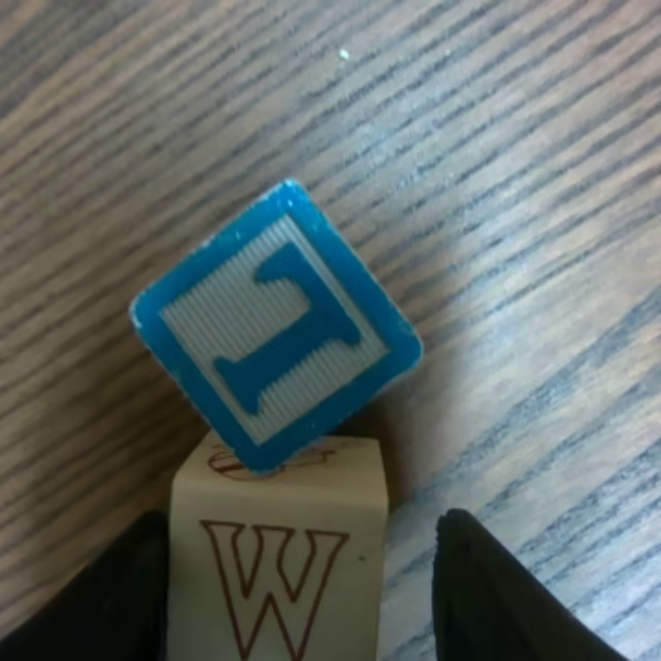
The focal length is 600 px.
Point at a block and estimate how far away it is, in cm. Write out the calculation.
Position in the image: (276, 586)
Endpoints: (172, 545), (383, 551)
Apparent size = √((383 − 172)² + (551 − 545)²) = 211 px
Real size ≈ 2.9 cm
Distance = focal length × real size / apparent size = 600 × 2.9 / 211 = 8.2 cm
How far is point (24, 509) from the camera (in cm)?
11.7
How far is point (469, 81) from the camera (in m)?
0.102
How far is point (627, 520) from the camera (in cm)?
10.7
